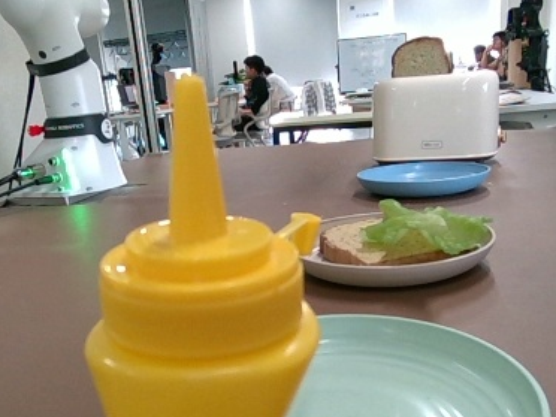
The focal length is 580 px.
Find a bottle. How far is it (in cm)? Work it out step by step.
Position in the image: (195, 359)
Edge pixels: (93, 328), (292, 397)
Span in the image = √((292 - 93)² + (397 - 328)²) = 211 px
Actual span ≈ 3.7 cm
Depth = focal length · actual span / span in the image = 580 · 3.7 / 211 = 10.2 cm
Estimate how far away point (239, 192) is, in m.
1.004
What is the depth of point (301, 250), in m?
0.139
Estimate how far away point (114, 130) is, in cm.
113.4
